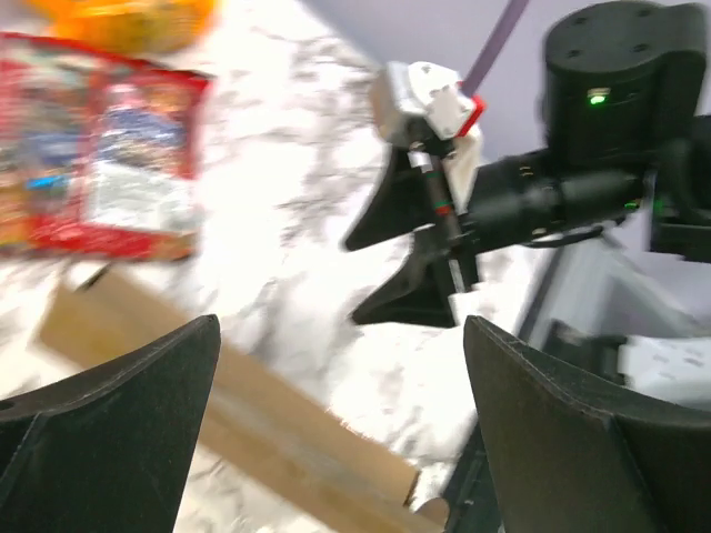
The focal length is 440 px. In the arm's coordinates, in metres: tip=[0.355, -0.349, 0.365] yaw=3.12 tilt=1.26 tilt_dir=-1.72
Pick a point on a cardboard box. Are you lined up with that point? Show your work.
Cardboard box: pixel (363, 476)
Spot straight below the gripper: (264, 379)
Gap right in the picture: about 0.071 m
Gap up in the picture: about -0.059 m
Picture right, in the arm's axes = (cos(yaw), sin(yaw)) = (cos(3.12), sin(3.12)) = (-1.000, 0.022)
Picture up, in the arm's axes = (-sin(yaw), cos(yaw)) = (-0.022, -1.000)
Move = gap right * picture right + gap up * picture up = 0.071 * (-1.000, 0.022) + (-0.059) * (-0.022, -1.000) = (-0.070, 0.061) m
New position = tip + move = (0.355, -0.349) + (-0.070, 0.061) = (0.285, -0.288) m
Length of the move = sqrt((-0.070)^2 + 0.061^2) = 0.093 m
Lined up (within 0.02 m)? 0.093 >= 0.02, so no
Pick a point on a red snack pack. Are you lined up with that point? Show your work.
Red snack pack: pixel (97, 127)
Spot straight below the gripper: (264, 379)
Gap right in the picture: about -0.166 m
Gap up in the picture: about 0.257 m
Picture right, in the arm's axes = (cos(yaw), sin(yaw)) = (cos(3.12), sin(3.12)) = (-1.000, 0.022)
Picture up, in the arm's axes = (-sin(yaw), cos(yaw)) = (-0.022, -1.000)
Move = gap right * picture right + gap up * picture up = -0.166 * (-1.000, 0.022) + 0.257 * (-0.022, -1.000) = (0.160, -0.261) m
New position = tip + move = (0.355, -0.349) + (0.160, -0.261) = (0.515, -0.610) m
Length of the move = sqrt(0.160^2 + (-0.261)^2) = 0.306 m
Lined up (within 0.02 m)? 0.306 >= 0.02, so no
